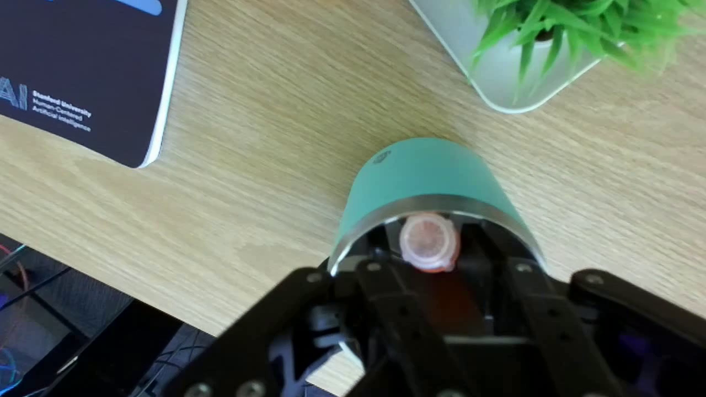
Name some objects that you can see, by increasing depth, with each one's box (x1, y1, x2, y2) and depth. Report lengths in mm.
- teal metal cup: [328, 138, 544, 275], 174 mm
- white tray: [410, 0, 600, 114], 209 mm
- green potted plant: [410, 0, 704, 113], 210 mm
- dark blue book: [0, 0, 186, 168], 241 mm

